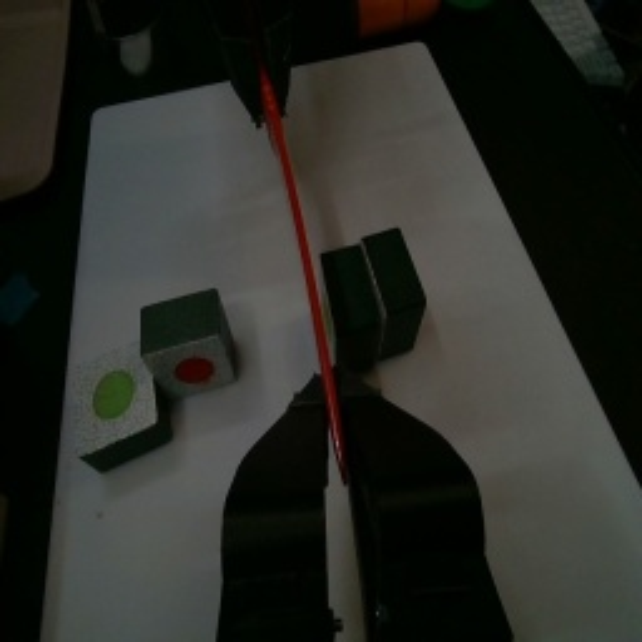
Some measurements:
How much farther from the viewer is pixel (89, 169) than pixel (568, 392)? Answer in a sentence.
With pixel (568, 392) set to zero depth, pixel (89, 169) sits at 3.3 in.

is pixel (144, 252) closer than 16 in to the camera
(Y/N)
Y

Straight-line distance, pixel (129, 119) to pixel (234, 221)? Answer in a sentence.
Pixel (234, 221) lies at a distance from pixel (129, 119) of about 5.1 in.

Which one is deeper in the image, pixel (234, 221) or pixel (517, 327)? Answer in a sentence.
Comparing how far pixel (517, 327) and pixel (234, 221) are from the camera, the farther is pixel (234, 221).

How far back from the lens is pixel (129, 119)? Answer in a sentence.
In this image, the depth of pixel (129, 119) is roughly 12.1 in.

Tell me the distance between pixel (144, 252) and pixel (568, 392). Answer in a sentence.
In the real scene, pixel (144, 252) and pixel (568, 392) are separated by 10.2 in, point to point.

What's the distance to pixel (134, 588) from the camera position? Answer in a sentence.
Measured from the camera, pixel (134, 588) is 6.8 in away.

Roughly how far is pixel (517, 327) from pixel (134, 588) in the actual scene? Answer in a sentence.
The Euclidean distance from pixel (517, 327) to pixel (134, 588) measures 8.6 in.

